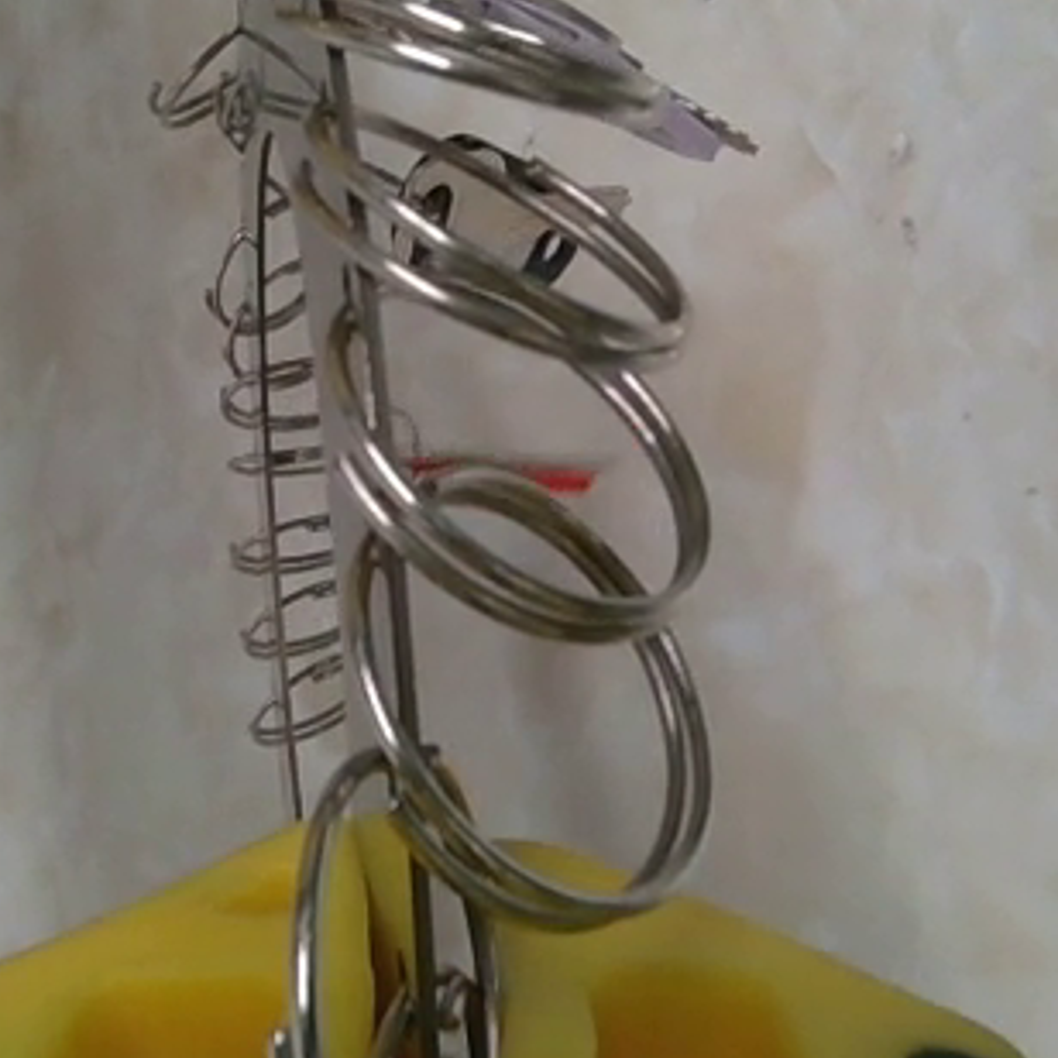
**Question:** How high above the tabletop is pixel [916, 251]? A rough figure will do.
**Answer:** 0 cm

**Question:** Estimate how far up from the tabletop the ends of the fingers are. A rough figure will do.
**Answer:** 17 cm

